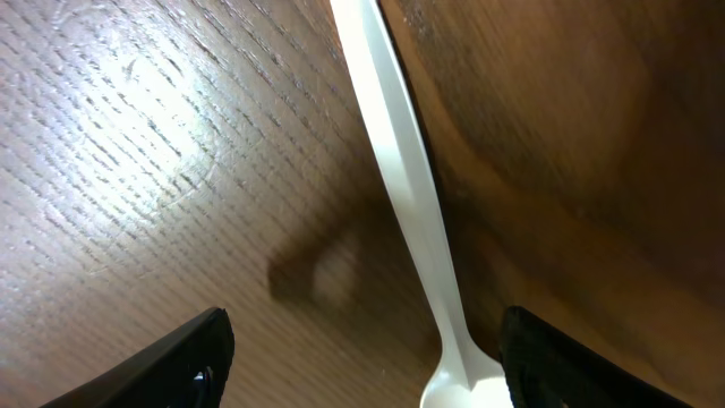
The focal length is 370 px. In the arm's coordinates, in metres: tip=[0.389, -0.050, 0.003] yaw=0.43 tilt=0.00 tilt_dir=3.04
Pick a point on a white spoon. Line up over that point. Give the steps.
White spoon: pixel (467, 384)
Spot straight below the gripper: (359, 293)
Error right in the picture ≈ 0.035 m
Error up in the picture ≈ -0.031 m
Picture right, in the arm's axes = (cos(yaw), sin(yaw)) = (cos(0.43), sin(0.43)) = (0.909, 0.417)
Picture up, in the arm's axes = (-sin(yaw), cos(yaw)) = (-0.417, 0.909)
Move = error right × picture right + error up × picture up = 0.035 × (0.909, 0.417) + (-0.031) × (-0.417, 0.909) = (0.045, -0.014) m
Goal = tip + move = (0.389, -0.050) + (0.045, -0.014) = (0.434, -0.064) m
Length of the move = √(0.045² + (-0.014)²) = 0.047 m
Lined up to begin with (within 0.02 m)? 0.047 ≥ 0.02, so no
